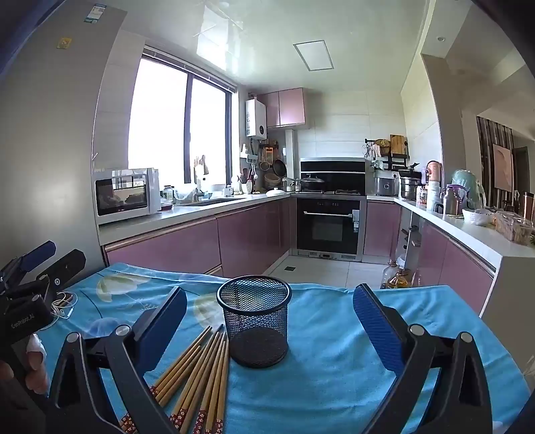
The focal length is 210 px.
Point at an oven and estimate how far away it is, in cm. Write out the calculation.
Position in the image: (331, 228)
Opposite edges: (328, 258), (332, 194)
Apparent size = √((332 - 328)² + (258 - 194)²) = 64 px
Physical size ≈ 77.3 cm
Distance = focal length × physical size / apparent size = 210 × 77.3 / 64 = 253.6 cm
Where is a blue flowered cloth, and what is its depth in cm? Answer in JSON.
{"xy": [329, 385], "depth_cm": 18.4}
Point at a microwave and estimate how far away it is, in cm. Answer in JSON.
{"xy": [127, 193], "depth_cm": 82.3}
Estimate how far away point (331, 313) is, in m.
0.327
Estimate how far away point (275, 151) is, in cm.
286.6
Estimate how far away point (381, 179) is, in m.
2.140
